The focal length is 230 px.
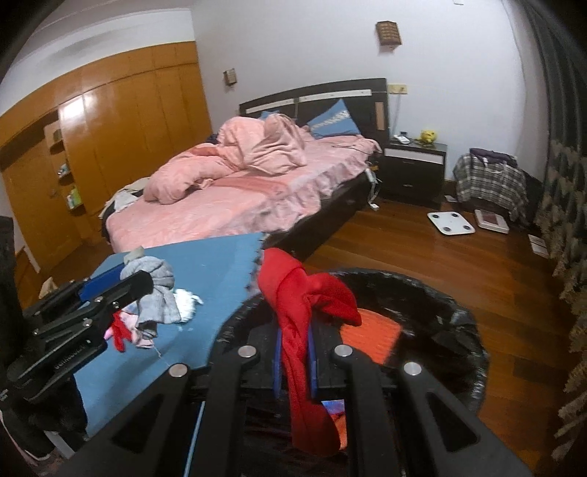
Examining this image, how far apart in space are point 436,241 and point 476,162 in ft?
2.39

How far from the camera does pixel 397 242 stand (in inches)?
49.37

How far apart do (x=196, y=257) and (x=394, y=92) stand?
2.01 meters

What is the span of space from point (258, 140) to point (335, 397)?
1.31m

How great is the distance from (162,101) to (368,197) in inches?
125.52

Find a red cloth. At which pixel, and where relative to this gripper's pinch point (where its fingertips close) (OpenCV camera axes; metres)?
(301, 305), offset (0.003, -0.010, -0.020)

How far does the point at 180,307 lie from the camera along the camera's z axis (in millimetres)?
324

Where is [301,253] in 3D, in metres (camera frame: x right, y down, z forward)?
(0.040, 0.014, 1.183)

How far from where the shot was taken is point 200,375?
0.225 feet

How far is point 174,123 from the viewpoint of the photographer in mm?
2691

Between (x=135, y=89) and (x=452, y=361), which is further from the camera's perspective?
(x=135, y=89)

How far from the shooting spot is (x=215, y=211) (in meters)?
0.86

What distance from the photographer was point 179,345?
29.4 centimetres

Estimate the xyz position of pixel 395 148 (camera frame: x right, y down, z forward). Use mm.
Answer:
(762, -772, 1447)

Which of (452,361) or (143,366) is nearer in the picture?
(452,361)

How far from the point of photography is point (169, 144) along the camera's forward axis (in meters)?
2.75

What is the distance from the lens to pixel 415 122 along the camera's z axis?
4.898ft

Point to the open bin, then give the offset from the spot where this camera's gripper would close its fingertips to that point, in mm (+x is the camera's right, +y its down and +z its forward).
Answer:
(470, 330), offset (221, 64, 77)

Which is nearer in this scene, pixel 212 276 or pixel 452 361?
pixel 452 361
